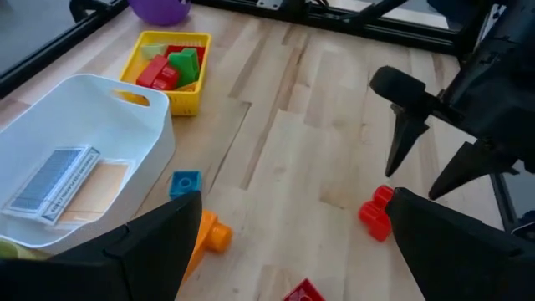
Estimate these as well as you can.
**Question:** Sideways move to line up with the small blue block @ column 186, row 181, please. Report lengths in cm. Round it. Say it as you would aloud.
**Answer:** left eleven centimetres

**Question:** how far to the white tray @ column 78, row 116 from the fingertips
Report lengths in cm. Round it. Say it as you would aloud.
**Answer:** thirty-six centimetres

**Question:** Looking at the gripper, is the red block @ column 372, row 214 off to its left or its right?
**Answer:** right

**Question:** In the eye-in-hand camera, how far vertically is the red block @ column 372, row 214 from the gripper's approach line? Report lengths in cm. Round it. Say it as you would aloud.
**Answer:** down eleven centimetres

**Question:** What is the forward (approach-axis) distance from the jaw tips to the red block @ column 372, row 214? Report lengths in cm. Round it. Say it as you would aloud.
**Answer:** seventeen centimetres

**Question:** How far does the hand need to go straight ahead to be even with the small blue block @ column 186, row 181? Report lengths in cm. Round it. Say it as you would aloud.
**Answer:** nineteen centimetres

